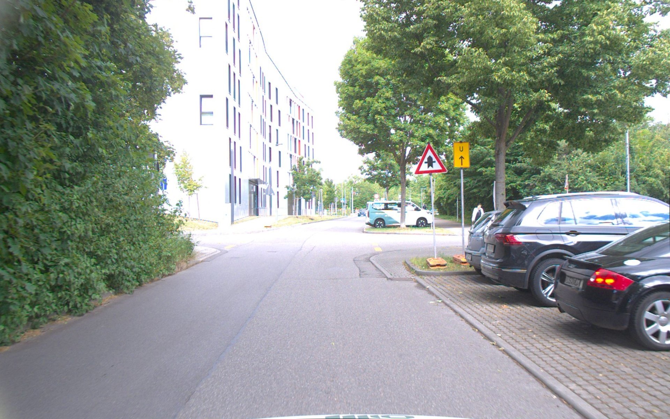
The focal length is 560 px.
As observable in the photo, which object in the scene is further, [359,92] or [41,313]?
[359,92]

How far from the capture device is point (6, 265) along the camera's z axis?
5.86 meters

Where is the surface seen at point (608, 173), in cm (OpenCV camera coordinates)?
(1630, -188, 3422)

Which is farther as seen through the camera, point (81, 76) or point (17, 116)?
point (81, 76)

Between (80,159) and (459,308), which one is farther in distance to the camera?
(459,308)

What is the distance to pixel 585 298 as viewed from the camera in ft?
21.0

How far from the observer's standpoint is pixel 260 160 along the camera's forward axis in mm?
66060

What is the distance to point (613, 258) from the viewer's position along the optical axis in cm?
639

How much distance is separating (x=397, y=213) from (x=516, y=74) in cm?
2890

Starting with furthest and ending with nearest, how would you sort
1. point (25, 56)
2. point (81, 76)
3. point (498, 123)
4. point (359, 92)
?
point (359, 92)
point (498, 123)
point (81, 76)
point (25, 56)

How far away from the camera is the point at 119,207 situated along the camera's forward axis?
28.7 feet

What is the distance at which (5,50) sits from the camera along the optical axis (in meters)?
5.25

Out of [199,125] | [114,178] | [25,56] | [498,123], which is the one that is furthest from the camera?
[199,125]

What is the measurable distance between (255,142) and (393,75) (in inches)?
1978

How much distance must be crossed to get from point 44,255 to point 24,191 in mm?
790

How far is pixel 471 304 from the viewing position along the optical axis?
8.97 m

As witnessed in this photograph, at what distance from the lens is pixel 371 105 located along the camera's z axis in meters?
33.0

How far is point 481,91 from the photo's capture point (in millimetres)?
13265

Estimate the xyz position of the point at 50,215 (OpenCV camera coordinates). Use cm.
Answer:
(-353, 11, 685)

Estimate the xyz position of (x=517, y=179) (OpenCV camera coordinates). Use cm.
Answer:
(1169, -169, 3718)

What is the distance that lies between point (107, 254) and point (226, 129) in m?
36.3

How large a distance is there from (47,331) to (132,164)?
13.2 feet

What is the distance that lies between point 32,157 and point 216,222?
37.8 m
